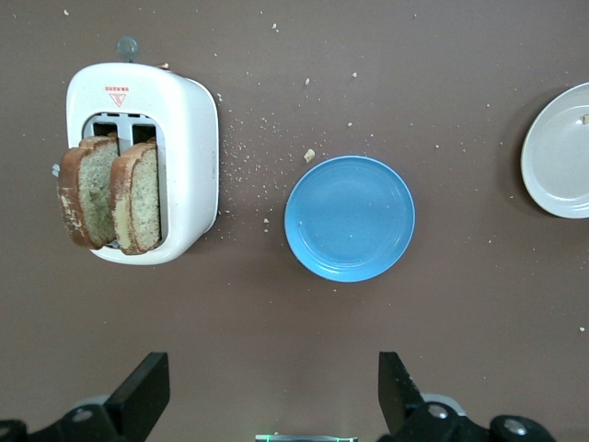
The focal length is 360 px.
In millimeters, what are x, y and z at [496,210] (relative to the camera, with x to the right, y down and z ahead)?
(315, -23, 560)

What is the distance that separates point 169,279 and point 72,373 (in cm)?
26.6

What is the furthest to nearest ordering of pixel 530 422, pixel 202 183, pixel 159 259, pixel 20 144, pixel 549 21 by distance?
pixel 20 144
pixel 549 21
pixel 202 183
pixel 159 259
pixel 530 422

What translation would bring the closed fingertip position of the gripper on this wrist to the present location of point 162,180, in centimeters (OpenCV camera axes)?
(-13.7, -11.0, 22.4)

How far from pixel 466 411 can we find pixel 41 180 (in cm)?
83.0

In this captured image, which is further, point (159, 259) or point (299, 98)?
point (299, 98)

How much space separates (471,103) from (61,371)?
2.687ft

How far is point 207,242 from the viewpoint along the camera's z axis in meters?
0.573

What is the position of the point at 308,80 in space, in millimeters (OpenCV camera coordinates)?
(16, -208, 511)

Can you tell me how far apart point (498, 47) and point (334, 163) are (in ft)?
0.925

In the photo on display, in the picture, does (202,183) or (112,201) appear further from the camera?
(202,183)

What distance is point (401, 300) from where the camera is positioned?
60.0cm

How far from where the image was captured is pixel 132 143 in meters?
0.383

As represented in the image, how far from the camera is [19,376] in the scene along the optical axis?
63.7 cm

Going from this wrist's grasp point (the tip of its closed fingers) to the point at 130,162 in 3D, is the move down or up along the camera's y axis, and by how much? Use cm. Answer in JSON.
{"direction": "up", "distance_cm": 12.0}

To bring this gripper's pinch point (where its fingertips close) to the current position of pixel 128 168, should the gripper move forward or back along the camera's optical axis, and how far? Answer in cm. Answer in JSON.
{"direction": "forward", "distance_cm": 15.7}

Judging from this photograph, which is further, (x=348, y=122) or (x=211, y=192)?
(x=348, y=122)

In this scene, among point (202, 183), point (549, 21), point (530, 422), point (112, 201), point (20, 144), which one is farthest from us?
point (20, 144)

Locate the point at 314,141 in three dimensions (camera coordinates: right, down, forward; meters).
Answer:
(0.025, -0.125, 0.533)

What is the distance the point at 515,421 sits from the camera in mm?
96

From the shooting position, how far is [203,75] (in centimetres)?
50.9

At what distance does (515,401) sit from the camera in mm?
653

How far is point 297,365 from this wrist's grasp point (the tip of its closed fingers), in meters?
0.504

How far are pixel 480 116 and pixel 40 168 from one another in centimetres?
66.9

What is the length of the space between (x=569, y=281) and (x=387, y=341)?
318 millimetres

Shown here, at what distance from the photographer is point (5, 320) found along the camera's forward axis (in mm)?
609

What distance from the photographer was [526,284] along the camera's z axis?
594 millimetres
